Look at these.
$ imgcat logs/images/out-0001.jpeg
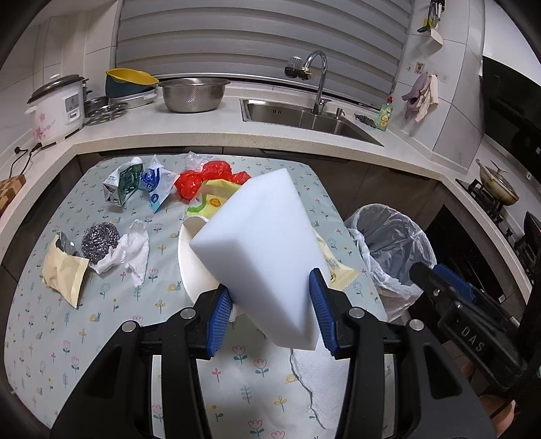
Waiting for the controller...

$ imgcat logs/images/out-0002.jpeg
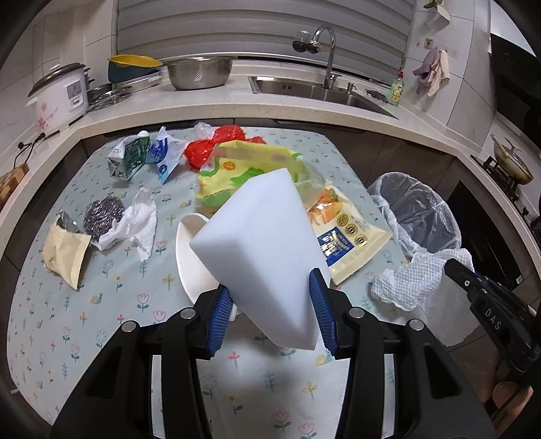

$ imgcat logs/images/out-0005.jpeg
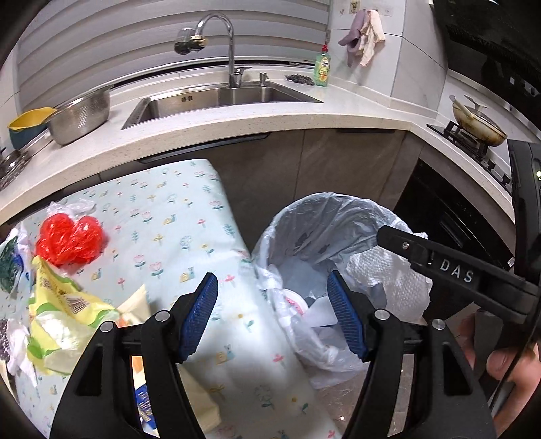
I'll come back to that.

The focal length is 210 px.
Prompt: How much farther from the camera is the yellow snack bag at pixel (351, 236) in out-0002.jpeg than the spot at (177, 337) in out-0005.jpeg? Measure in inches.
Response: 6.8 inches

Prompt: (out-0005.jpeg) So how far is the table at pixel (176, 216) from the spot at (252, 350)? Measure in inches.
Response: approx. 8.0 inches

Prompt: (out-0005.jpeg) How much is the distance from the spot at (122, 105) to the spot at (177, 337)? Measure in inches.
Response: approx. 37.0 inches

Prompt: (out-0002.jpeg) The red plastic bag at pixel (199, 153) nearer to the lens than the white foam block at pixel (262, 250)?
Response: no

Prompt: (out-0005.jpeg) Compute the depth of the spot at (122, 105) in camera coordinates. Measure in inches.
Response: approx. 23.5 inches

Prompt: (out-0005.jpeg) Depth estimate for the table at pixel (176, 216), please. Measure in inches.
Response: approx. 10.8 inches

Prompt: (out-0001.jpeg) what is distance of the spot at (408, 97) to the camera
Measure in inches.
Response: approx. 32.3 inches

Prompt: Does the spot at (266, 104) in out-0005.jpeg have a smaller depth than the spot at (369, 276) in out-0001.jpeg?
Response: no

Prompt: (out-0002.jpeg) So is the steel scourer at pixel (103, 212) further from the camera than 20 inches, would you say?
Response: no

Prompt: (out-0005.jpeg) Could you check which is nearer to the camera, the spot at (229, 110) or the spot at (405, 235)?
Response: the spot at (405, 235)

